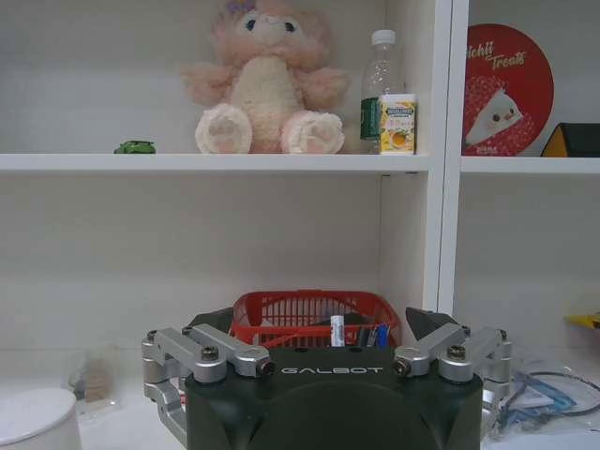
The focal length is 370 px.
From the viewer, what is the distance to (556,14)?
639 millimetres

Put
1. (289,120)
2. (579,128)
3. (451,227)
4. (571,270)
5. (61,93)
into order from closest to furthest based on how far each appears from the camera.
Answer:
(451,227) → (289,120) → (579,128) → (61,93) → (571,270)

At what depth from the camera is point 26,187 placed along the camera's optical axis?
66.4 centimetres

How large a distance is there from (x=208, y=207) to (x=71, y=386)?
0.348 meters

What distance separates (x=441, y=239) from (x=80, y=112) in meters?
0.636

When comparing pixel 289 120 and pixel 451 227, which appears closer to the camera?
pixel 451 227

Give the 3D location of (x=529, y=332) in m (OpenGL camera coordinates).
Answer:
(0.447, -0.200, -0.717)

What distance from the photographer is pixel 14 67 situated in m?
0.641

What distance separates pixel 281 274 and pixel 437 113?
15.50 inches

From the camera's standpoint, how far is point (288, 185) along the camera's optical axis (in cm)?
67.2

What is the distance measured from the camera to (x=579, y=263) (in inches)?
27.65

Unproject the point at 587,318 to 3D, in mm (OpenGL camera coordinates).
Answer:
(531, -163, -678)

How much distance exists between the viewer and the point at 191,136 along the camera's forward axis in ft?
2.159

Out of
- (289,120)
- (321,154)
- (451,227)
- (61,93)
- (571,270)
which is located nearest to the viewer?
(451,227)

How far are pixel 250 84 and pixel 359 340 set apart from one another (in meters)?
0.386

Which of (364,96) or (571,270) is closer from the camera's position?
(364,96)

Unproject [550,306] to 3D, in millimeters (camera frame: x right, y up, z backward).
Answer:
(486, -147, -711)

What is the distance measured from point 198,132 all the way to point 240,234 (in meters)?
0.254

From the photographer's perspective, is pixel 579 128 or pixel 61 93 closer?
pixel 579 128

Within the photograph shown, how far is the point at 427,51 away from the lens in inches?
17.30

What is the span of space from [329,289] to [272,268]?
11.4cm

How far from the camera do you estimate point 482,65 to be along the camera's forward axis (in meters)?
0.578

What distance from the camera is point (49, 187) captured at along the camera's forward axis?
0.664 meters
